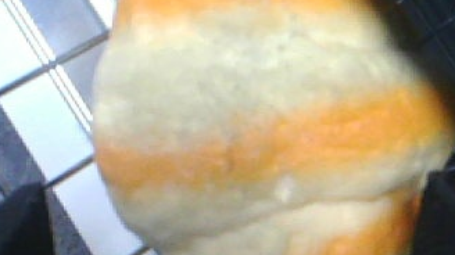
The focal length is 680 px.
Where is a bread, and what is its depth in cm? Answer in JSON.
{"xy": [272, 130], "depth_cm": 12.8}
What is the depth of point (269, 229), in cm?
13.1
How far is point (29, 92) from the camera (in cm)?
19.2
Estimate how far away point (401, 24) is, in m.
0.151
